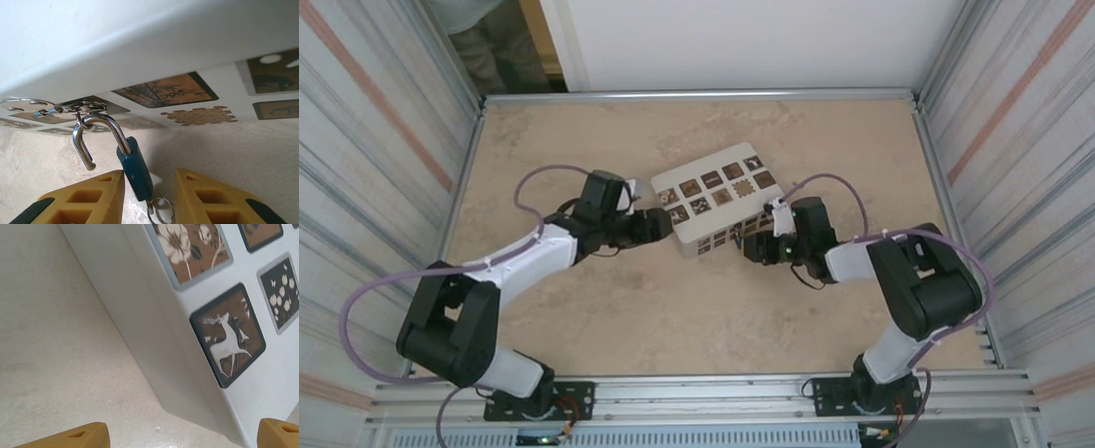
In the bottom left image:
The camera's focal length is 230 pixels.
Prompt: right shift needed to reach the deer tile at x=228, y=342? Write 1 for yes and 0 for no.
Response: 1

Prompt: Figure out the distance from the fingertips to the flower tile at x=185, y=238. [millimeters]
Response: around 79mm

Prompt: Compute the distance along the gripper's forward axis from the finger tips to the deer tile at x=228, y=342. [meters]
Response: around 0.03m

